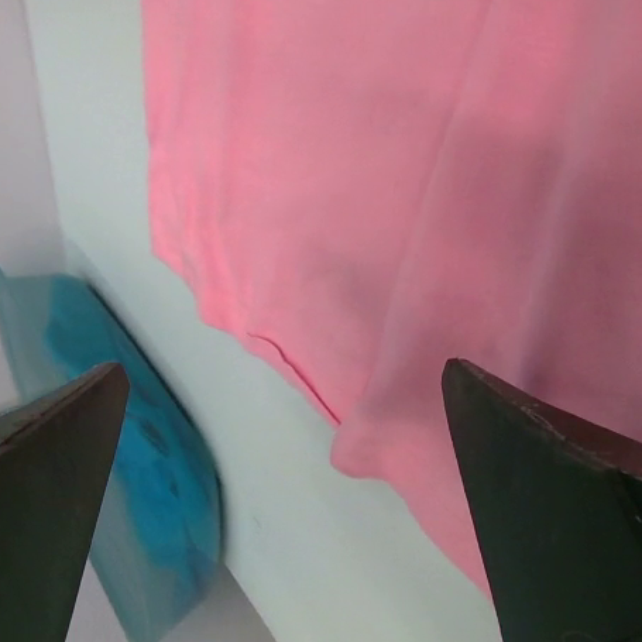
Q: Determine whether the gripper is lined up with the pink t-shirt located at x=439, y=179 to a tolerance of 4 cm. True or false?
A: false
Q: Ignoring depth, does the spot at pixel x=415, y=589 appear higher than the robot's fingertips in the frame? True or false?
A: false
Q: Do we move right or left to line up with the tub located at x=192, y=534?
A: left
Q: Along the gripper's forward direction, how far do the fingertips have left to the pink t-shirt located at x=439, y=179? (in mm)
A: 52 mm
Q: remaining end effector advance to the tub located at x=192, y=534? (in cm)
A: 4.9 cm
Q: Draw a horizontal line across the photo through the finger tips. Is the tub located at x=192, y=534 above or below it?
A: below
